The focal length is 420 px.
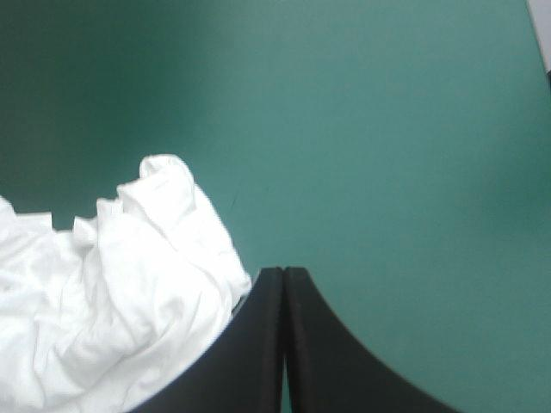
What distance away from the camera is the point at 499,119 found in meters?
0.50

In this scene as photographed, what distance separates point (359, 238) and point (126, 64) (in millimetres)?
340

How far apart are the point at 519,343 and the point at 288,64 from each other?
383mm

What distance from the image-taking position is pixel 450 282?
1.381 feet

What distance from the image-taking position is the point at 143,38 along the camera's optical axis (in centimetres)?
52.9

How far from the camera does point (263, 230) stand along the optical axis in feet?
1.43

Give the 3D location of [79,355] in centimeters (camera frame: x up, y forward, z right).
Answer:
(-14.5, 36.9, -16.7)

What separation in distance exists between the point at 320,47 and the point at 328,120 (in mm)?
106

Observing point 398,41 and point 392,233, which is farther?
point 398,41

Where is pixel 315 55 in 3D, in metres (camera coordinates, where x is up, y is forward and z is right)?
(0.163, 0.529, 0.051)

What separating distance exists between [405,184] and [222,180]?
7.78 inches

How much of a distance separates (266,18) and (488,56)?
284 mm

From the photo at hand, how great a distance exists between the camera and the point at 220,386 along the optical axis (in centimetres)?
6.6

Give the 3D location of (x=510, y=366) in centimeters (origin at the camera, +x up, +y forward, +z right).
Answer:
(-16.5, 39.2, 21.5)

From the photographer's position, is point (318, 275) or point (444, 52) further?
point (444, 52)

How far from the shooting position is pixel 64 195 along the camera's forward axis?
44.2cm

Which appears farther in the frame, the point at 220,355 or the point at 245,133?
the point at 245,133

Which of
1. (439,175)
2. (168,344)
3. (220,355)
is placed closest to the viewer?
(220,355)

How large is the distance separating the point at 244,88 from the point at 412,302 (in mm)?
299

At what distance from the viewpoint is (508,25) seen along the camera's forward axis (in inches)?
22.06

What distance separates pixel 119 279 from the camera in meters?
0.40

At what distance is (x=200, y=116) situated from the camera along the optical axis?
486 mm

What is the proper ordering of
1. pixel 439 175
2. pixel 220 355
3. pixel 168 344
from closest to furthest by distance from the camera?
pixel 220 355 → pixel 168 344 → pixel 439 175
